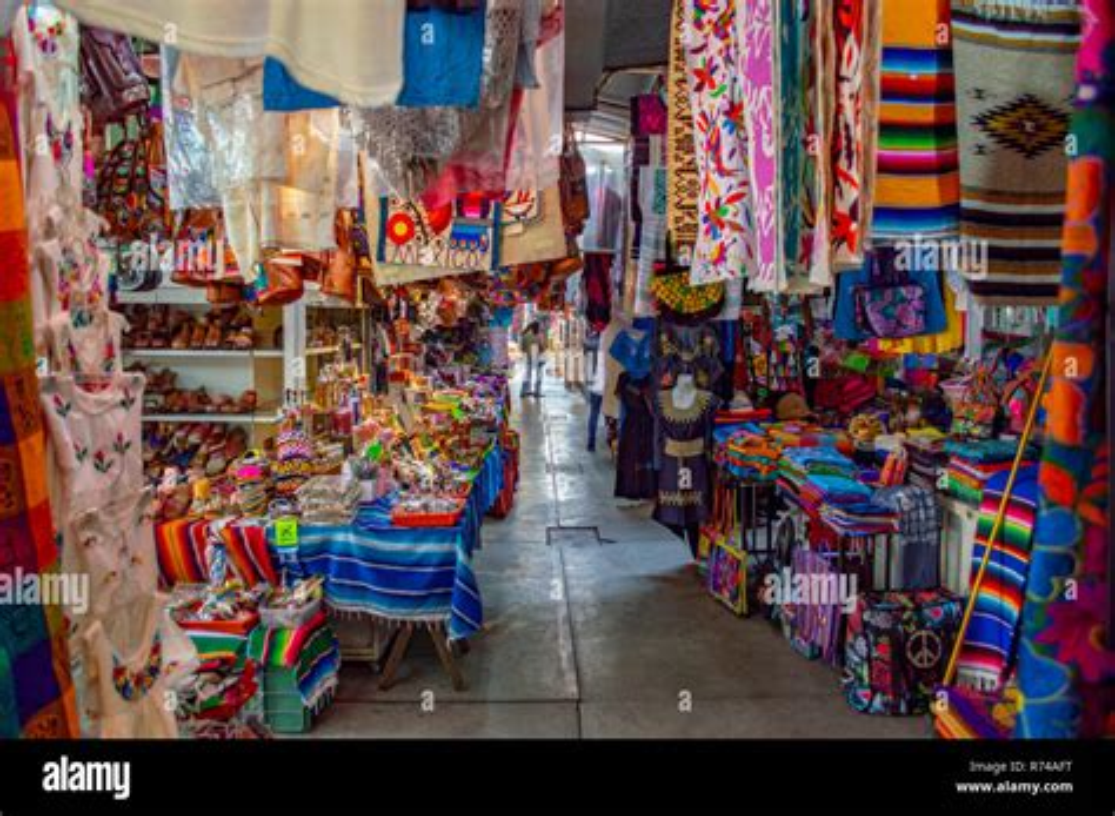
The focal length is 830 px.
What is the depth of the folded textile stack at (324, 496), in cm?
446.1
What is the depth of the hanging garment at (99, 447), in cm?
178.6
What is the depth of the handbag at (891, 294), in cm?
277.5
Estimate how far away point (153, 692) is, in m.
1.986
